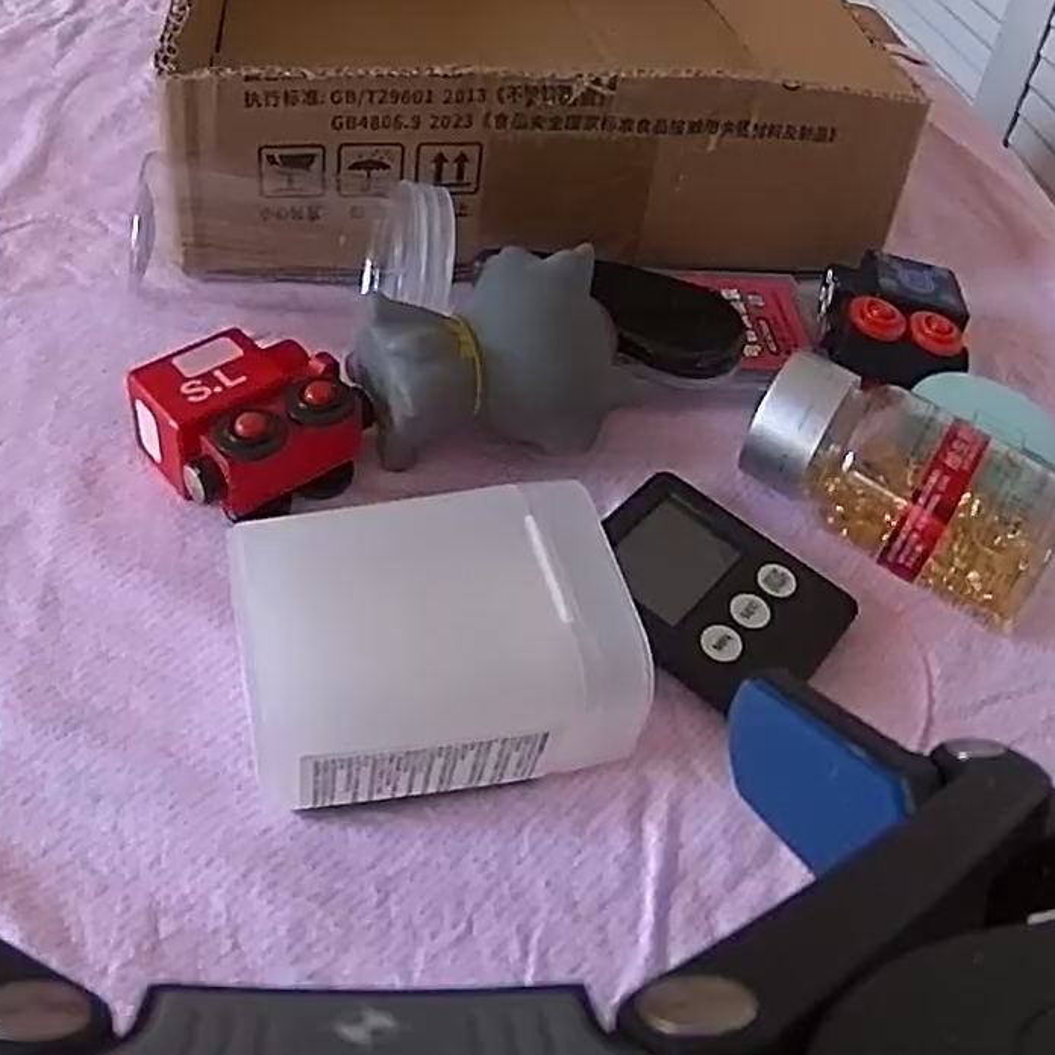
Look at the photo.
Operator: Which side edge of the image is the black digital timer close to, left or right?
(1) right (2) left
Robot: (1)
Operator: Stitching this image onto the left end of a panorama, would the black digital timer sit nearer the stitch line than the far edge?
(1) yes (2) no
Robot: (1)
